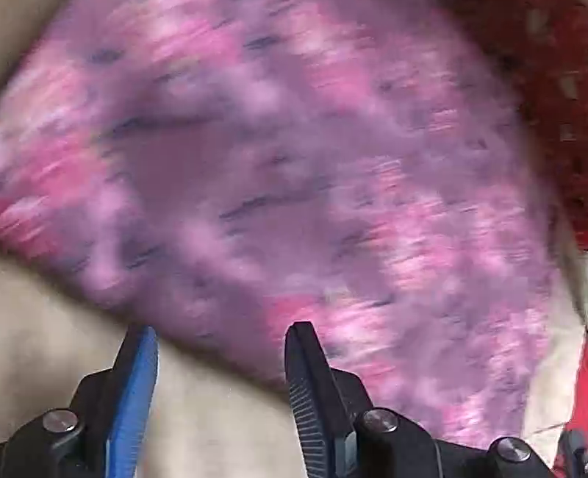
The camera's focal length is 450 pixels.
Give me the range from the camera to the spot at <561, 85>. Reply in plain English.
In camera coordinates, the spot at <561, 85> has a depth of 44.7 cm.
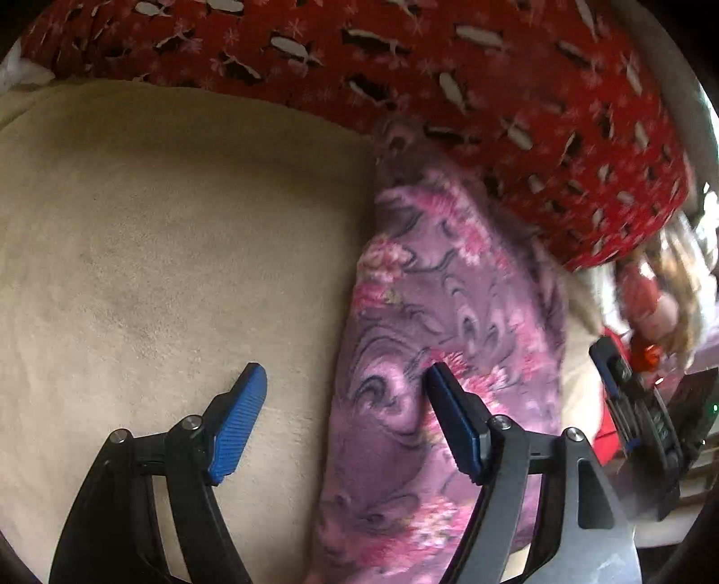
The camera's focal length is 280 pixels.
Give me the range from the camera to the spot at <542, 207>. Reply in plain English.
In camera coordinates, the spot at <542, 207> has a depth of 29.9 cm.
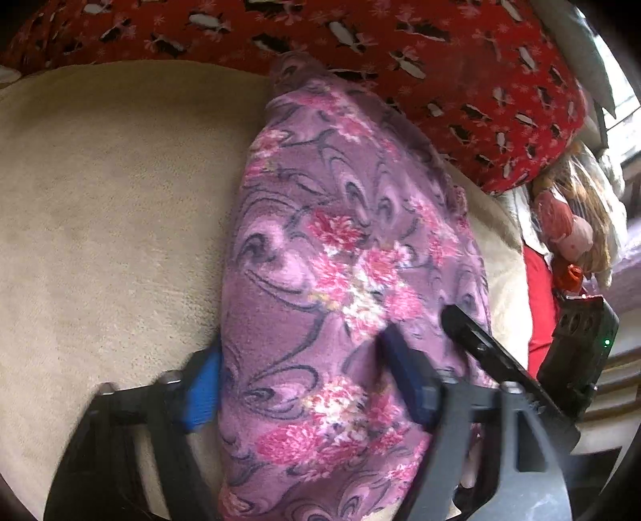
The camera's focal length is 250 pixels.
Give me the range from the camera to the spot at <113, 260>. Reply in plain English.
In camera coordinates, the spot at <113, 260> has a depth of 10.3 cm.
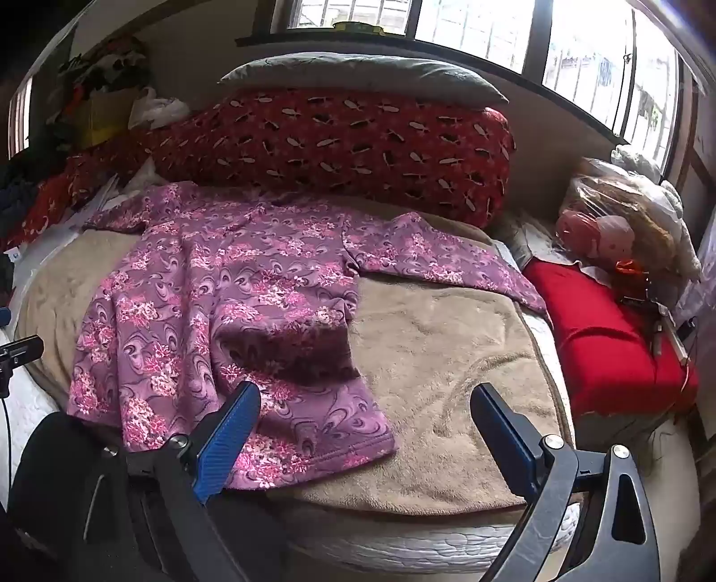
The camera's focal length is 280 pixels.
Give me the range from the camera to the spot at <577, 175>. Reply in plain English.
In camera coordinates, the spot at <577, 175> has a depth of 62.8 cm.
